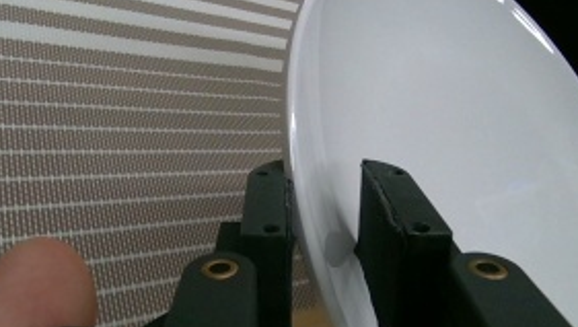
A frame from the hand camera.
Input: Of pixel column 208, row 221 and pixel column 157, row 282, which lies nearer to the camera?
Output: pixel column 157, row 282
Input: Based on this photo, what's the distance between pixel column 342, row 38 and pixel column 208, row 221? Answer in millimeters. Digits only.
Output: 106
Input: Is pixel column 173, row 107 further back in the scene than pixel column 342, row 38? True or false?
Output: true
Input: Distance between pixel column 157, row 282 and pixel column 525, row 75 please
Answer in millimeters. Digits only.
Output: 192
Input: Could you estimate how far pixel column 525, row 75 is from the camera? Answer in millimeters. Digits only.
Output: 212
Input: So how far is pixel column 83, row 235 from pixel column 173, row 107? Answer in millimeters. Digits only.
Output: 88
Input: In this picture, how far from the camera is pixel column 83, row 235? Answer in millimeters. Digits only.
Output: 176
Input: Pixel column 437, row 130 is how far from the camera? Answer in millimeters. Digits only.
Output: 181
